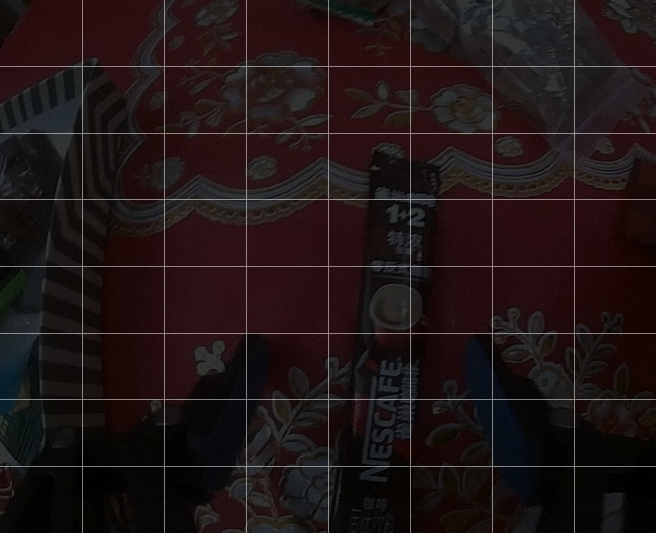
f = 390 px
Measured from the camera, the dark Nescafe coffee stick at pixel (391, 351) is 0.113 m away.
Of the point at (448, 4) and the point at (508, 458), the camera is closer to the point at (508, 458).
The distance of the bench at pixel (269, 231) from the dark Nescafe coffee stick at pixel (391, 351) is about 0.062 m.
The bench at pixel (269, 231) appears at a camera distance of 0.140 m.
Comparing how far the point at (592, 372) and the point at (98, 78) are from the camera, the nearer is the point at (592, 372).
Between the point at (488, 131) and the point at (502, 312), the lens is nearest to the point at (502, 312).
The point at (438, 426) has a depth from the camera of 0.115 m.
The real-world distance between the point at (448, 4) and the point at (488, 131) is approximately 0.063 m.
